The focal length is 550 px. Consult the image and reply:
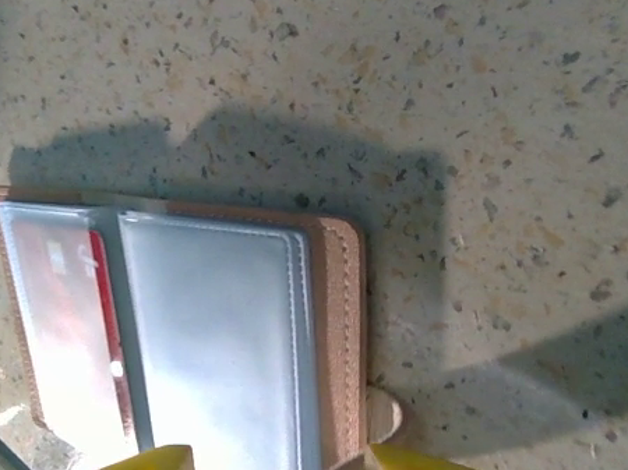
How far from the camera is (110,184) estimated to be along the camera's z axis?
0.541ft

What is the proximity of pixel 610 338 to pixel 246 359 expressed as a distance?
8.0 centimetres

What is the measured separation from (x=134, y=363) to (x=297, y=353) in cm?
6.5

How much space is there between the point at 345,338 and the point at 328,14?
6.9 cm

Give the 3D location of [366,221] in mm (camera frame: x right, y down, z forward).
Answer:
(11, -3, 119)

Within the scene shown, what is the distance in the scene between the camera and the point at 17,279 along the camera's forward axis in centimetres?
19.8

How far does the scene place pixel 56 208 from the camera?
0.559 feet

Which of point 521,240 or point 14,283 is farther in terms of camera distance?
point 14,283

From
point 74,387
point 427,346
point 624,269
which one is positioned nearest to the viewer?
point 624,269

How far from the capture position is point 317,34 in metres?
0.115

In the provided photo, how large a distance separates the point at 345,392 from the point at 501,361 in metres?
0.036

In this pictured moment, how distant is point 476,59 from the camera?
0.327 feet

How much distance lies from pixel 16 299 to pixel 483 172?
0.183 metres

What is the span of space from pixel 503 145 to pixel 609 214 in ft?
0.068

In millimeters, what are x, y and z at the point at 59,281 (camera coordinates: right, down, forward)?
(-86, 15, 178)

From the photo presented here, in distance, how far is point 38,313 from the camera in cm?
19.4

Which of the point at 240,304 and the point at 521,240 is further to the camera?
the point at 240,304

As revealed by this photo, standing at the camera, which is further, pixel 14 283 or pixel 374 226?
pixel 14 283

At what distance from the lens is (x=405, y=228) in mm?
115

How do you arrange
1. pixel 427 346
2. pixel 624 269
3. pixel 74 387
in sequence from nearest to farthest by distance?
pixel 624 269 → pixel 427 346 → pixel 74 387

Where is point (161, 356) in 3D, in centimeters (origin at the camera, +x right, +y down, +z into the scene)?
(-4.5, 3.5, 15.5)

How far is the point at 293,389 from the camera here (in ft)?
0.426

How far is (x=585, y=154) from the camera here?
9.4 cm
